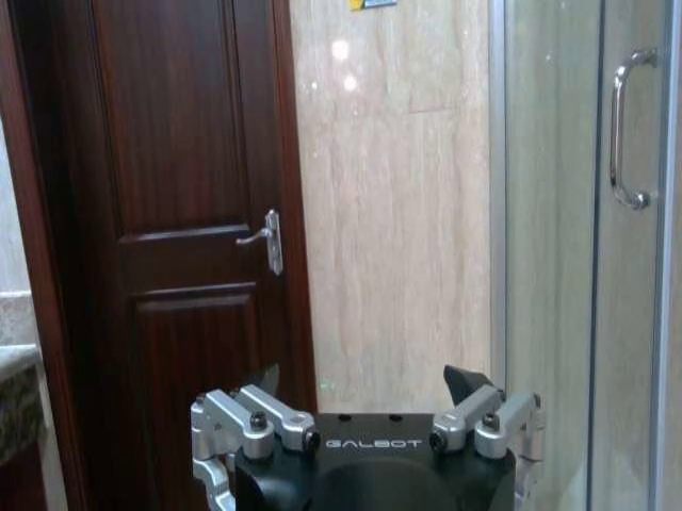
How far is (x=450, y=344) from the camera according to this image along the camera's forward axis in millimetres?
976

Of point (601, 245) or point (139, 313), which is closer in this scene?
point (601, 245)

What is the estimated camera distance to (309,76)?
0.926 metres

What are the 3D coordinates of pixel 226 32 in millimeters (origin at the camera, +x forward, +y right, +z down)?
(1015, -354, -508)

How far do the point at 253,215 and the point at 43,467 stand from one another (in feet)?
2.982

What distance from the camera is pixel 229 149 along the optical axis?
1.057 meters

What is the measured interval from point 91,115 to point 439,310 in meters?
1.150

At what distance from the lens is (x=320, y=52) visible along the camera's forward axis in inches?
36.15

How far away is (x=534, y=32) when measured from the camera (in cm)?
85.5

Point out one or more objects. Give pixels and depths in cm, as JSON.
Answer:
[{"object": "door handle", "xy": [268, 240], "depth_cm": 107.6}, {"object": "shower handle", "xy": [617, 129], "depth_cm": 49.5}]

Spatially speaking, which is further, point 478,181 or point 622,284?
point 478,181

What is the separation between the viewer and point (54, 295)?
1.015m

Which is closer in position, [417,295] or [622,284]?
[622,284]

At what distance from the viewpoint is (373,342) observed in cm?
99.3

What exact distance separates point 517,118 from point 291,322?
724 mm

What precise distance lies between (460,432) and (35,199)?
4.191 ft

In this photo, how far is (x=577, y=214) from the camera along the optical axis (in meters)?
0.582

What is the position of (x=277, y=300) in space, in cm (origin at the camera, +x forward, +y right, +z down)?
(110.3, -21.8, 9.4)
